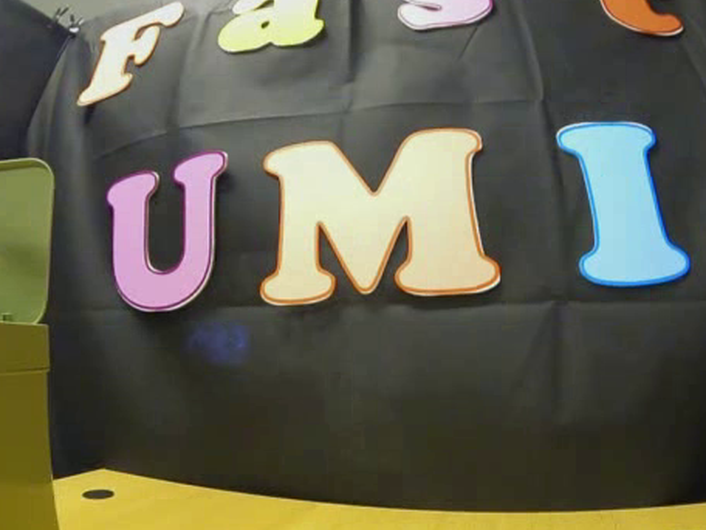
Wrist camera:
Give me the depth of the point at <575, 265>.
67.9cm.
Give me the range from the camera to the point at <604, 323>.
64.0cm.
Depth to the point at <424, 183>, please.
79.9cm.
What's the depth to the point at <581, 471>?
59.8cm.
camera to the point at <578, 295> distance pls
66.5cm.
Distance of the point at <87, 464> from camera < 51cm?
No.
Is the point at <107, 138> in excess of 200cm from the lens?
No.
